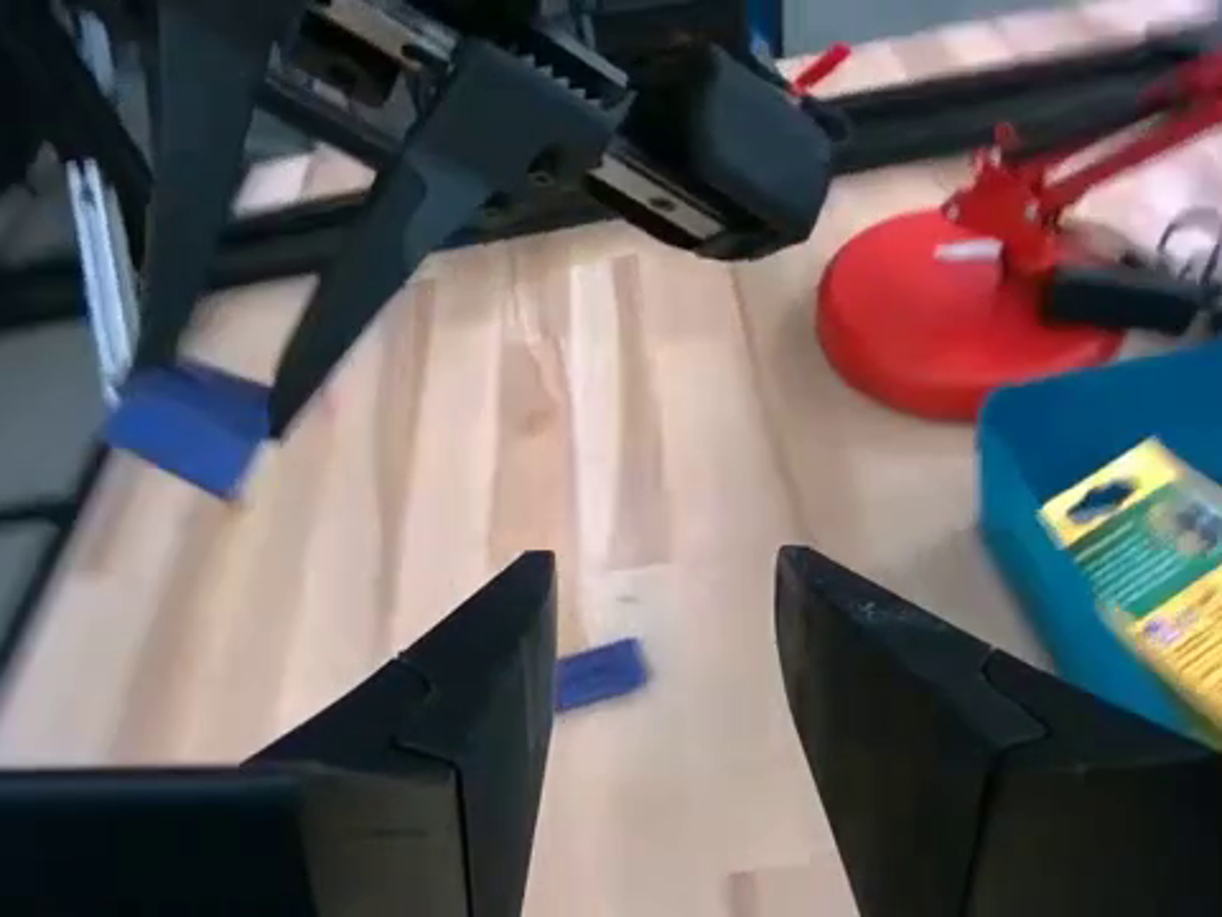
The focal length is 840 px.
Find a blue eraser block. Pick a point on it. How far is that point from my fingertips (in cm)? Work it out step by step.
Where the fingertips would meet: at (682, 599), depth ≈ 10.9 cm
Blue eraser block: at (189, 416), depth ≈ 12.6 cm
Ahead = object depth - fingertip depth = 12.6 - 10.9 = 1.7 cm
Right of the fingertips ≈ -7.3 cm
Down from the fingertips ≈ -2.5 cm
Distance = sqrt(ahead^2 + right^2 + down^2) = sqrt(1.7^2 + (-7.3)^2 + (-2.5)^2) = 7.9 cm
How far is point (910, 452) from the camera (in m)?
0.382
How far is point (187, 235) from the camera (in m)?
0.132
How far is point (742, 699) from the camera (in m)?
0.318
